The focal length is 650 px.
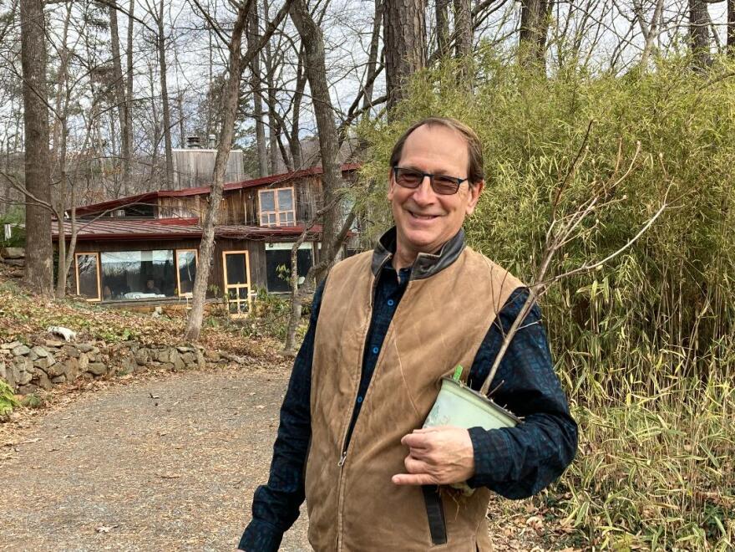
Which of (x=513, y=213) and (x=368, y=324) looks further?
(x=513, y=213)

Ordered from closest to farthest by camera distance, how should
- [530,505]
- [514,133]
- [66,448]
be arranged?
[530,505] → [514,133] → [66,448]

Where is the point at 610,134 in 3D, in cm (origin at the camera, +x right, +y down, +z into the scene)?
(148, -86, 396)

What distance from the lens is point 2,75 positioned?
1598cm

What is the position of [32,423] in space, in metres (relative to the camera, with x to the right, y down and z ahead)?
(-3.48, 1.53, 6.77)

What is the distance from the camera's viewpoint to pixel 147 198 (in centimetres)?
2228

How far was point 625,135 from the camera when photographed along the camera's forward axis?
377cm

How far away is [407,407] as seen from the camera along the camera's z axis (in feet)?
4.36

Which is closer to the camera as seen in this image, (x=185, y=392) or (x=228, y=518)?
(x=228, y=518)

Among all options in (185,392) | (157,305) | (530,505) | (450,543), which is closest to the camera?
(450,543)

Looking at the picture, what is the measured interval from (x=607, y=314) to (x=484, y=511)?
110 inches

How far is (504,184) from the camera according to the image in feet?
13.5

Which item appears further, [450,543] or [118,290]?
[118,290]

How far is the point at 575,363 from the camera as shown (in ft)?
13.0

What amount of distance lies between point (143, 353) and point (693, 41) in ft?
26.2

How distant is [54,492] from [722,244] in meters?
4.65

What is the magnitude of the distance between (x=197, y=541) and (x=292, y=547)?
0.59 metres

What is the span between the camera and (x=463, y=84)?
5.34 m

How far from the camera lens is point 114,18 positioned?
24875 mm

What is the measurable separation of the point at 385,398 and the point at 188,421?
5.86m

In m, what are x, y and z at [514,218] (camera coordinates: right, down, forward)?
(0.90, -0.35, 4.01)

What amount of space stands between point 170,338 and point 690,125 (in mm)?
8879

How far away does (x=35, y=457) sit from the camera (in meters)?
5.59
